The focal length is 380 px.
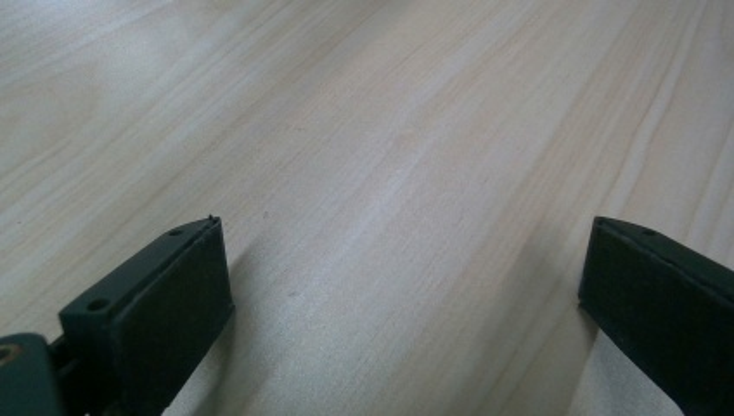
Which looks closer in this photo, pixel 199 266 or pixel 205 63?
pixel 199 266

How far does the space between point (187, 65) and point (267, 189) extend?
0.074 metres

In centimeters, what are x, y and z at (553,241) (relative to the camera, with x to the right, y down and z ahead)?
(6.1, 1.1, 12.4)

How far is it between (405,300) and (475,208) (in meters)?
0.040

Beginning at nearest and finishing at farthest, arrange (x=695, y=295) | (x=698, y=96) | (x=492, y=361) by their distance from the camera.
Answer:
(x=695, y=295), (x=492, y=361), (x=698, y=96)

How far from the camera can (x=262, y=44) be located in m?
0.166

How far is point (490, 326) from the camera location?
0.366 feet

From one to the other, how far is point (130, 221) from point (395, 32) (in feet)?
0.433

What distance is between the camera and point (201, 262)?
3.11 inches

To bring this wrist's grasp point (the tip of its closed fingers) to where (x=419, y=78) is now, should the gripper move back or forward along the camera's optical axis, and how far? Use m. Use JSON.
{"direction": "forward", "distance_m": 0.043}

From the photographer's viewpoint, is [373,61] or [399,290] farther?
[373,61]

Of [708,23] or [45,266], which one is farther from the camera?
[708,23]

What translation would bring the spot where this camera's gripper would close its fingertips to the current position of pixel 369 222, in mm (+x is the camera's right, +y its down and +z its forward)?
(-9, -3, 14)

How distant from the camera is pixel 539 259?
12.1cm

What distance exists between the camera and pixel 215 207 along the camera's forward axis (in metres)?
0.130

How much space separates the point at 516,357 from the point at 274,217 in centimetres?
8.7

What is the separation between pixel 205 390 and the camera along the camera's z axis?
94mm

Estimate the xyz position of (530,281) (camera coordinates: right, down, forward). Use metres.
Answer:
(0.051, 0.023, 0.118)

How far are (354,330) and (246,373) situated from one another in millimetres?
32

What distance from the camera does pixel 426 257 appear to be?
4.78 inches

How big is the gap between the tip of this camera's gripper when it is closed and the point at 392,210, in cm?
1.7

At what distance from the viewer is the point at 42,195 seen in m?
0.132

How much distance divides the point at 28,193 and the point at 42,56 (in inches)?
2.81

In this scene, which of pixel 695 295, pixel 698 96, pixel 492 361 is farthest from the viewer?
pixel 698 96

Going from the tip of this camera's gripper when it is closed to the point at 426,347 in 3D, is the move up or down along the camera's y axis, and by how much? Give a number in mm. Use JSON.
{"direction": "down", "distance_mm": 33}

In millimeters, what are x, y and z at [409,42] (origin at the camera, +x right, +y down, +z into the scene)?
(19, -73, 166)

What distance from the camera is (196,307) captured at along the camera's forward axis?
0.077m
